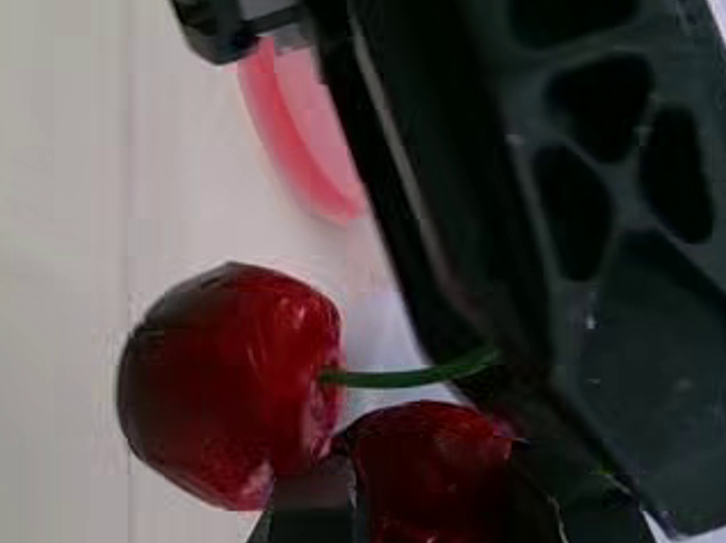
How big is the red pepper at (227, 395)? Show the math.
Real size ≈ 2.9 cm
Opposite edges: (195, 492), (269, 269)
Apparent size = sqrt((269 - 195)^2 + (492 - 269)^2) = 235 px
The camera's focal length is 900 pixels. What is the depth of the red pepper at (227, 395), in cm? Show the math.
Depth = focal length * real size / apparent size = 900 * 2.9 / 235 = 11.1 cm
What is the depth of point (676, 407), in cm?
7.3
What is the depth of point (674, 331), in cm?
7.1
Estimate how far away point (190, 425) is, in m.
0.105
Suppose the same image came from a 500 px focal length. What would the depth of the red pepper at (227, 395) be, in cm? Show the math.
Depth = focal length * real size / apparent size = 500 * 2.9 / 235 = 6.2 cm
